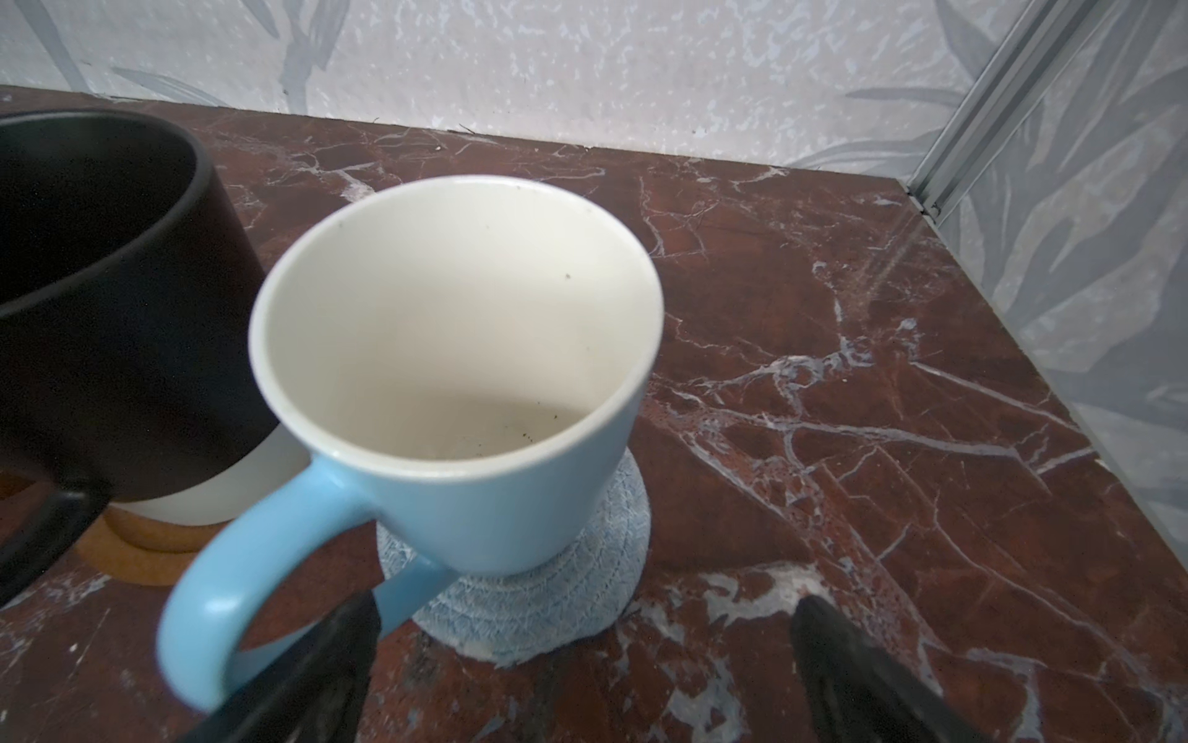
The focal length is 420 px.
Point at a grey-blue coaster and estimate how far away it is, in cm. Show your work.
Position in the image: (513, 617)
Edges: (465, 655), (649, 514)
Span in pixels = sqrt((649 - 465)^2 + (655 - 514)^2) = 232 px
True span ≈ 8.1 cm
Depth = focal length * true span / span in pixels = 420 * 8.1 / 232 = 14.7 cm
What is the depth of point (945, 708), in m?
0.06
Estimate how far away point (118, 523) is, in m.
0.15
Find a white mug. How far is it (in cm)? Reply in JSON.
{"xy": [517, 277], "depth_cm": 12.7}
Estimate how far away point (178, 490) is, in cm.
13.0
